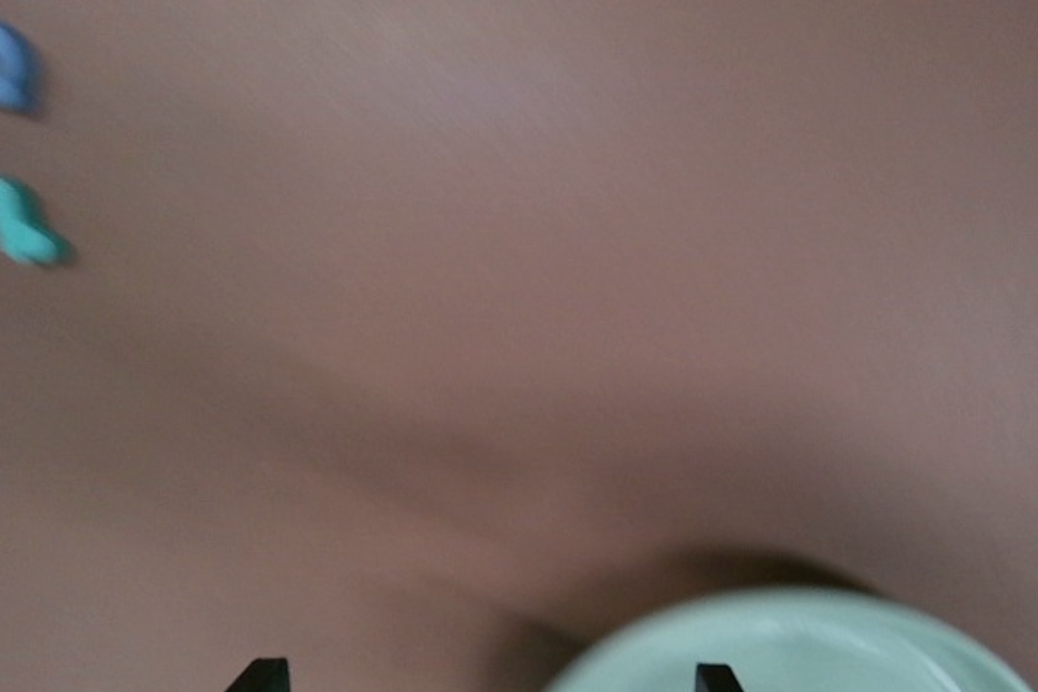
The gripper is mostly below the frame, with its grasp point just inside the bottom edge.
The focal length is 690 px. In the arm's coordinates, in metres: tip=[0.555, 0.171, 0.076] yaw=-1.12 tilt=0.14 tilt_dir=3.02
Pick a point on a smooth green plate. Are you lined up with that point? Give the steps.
Smooth green plate: at (861, 678)
Going straight down, the gripper lands at: (527, 547)
Error right in the picture ~ 0.116 m
Error up in the picture ~ -0.045 m
Picture right, in the arm's axes = (cos(yaw), sin(yaw)) = (cos(-1.12), sin(-1.12)) = (0.436, -0.900)
Picture up, in the arm's axes = (-sin(yaw), cos(yaw)) = (0.900, 0.436)
Move = error right * picture right + error up * picture up = 0.116 * (0.436, -0.900) + (-0.045) * (0.900, 0.436) = (0.010, -0.124) m
Target = tip + move = (0.555, 0.171) + (0.010, -0.124) = (0.565, 0.047) m
Length of the move = sqrt(0.010**2 + (-0.124)**2) = 0.124 m
Lined up (within 0.02 m)? 0.124 >= 0.02, so no
